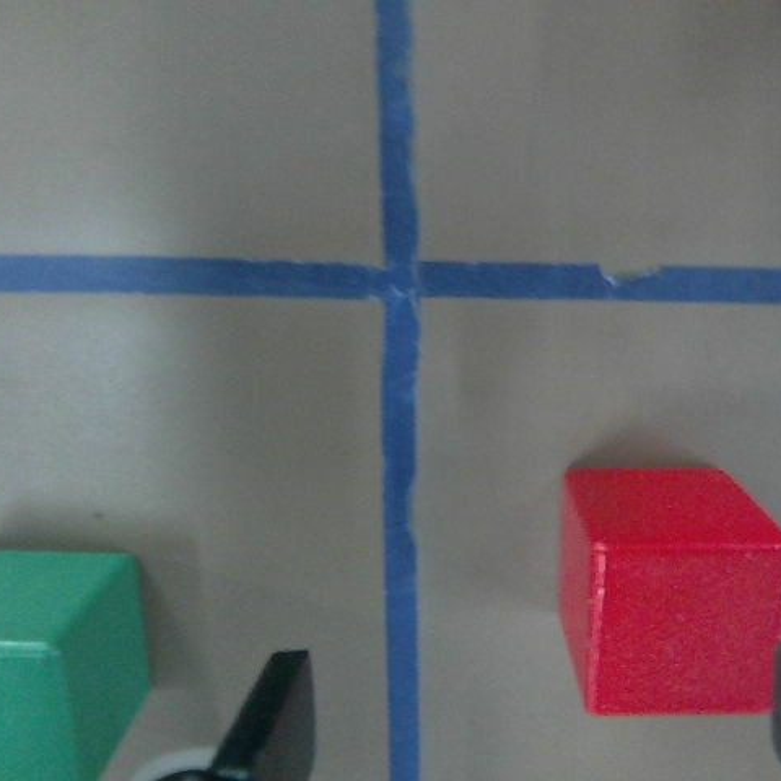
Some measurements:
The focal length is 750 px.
Along where the gripper points, the separation between its tips and the red block is 0.8 inches.
The Euclidean distance from the gripper fingertips to the green cube is 4.7 inches.
The up/down move of the end effector in its own frame that lines it up with the red block is 0.6 inches up.
The TCP must translate sideways to align with the red block, by 1.4 inches right.
